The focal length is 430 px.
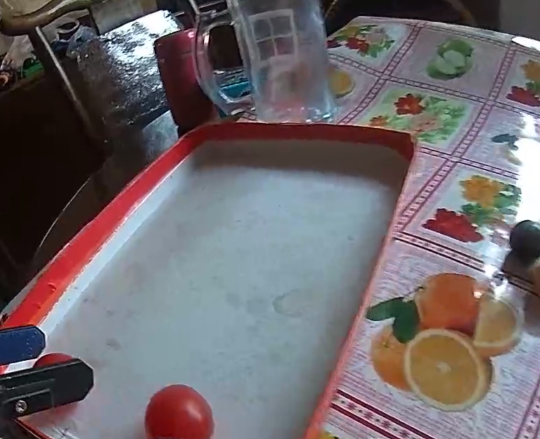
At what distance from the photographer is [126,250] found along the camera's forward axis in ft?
1.034

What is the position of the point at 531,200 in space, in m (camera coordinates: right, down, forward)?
(0.194, -0.026, 0.285)

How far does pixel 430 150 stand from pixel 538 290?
178 mm

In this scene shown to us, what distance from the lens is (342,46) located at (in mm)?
509

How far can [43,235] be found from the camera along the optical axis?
118.3 centimetres

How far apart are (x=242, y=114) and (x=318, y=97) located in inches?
3.02

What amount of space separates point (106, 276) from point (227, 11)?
25.6 centimetres

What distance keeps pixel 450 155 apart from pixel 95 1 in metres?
0.700

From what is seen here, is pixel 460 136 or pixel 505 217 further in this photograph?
pixel 460 136

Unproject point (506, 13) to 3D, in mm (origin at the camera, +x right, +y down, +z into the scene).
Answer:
(854, -842, 1327)

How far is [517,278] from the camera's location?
0.227 m

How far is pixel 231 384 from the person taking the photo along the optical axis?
0.660 feet

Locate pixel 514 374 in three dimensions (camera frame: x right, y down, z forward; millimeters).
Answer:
(120, 68, 177)

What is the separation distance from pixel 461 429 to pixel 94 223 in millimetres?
279

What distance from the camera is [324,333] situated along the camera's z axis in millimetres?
218

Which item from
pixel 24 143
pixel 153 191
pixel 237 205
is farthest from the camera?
pixel 24 143

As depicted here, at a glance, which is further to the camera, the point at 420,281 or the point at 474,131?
the point at 474,131

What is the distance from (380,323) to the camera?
0.218 meters

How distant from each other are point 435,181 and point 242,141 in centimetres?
17.7

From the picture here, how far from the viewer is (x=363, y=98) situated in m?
0.463

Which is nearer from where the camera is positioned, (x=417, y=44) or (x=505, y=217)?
(x=505, y=217)

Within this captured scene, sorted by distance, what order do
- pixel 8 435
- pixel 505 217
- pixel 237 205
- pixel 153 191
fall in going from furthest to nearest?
pixel 153 191
pixel 237 205
pixel 505 217
pixel 8 435

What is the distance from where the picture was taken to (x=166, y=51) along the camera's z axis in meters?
0.530
